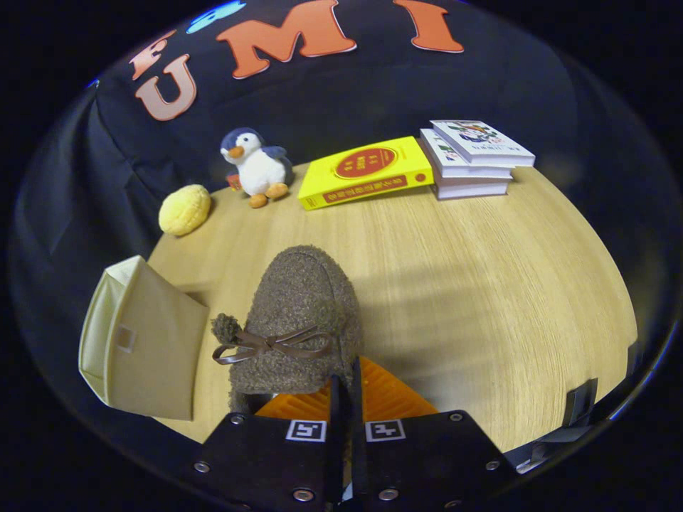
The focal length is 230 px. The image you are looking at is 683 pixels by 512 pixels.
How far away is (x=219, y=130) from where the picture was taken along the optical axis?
60.4 centimetres

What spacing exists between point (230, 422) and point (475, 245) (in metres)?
0.37

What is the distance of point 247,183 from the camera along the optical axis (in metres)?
0.50

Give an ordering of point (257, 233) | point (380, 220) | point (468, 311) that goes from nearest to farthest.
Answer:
1. point (468, 311)
2. point (380, 220)
3. point (257, 233)

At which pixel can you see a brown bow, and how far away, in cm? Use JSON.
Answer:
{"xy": [271, 345], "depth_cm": 12.6}

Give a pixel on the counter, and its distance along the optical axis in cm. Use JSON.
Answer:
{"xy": [488, 284], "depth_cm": 27.2}

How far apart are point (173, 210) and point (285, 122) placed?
17.08 inches

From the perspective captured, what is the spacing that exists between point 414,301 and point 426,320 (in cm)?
3.3

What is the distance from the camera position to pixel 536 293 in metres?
0.24

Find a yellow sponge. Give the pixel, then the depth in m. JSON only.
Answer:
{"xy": [185, 209], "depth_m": 0.513}

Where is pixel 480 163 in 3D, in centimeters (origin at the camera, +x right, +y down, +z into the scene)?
(24.1, -19.0, 32.5)

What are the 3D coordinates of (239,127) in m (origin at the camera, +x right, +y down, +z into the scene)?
(-0.333, -0.484, 0.599)

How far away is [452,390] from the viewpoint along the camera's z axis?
0.20m

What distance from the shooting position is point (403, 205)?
0.41 meters

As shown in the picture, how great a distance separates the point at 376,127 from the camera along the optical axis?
57.7cm

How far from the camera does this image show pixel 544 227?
294mm

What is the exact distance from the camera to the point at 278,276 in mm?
174

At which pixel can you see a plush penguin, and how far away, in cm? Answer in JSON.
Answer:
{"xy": [257, 168], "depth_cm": 48.6}

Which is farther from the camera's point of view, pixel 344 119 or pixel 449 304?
pixel 344 119

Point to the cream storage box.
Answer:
[143, 348]

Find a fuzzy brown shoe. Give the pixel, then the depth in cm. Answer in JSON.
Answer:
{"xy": [299, 316], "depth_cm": 14.4}

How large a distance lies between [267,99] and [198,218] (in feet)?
1.47

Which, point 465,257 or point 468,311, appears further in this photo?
point 465,257
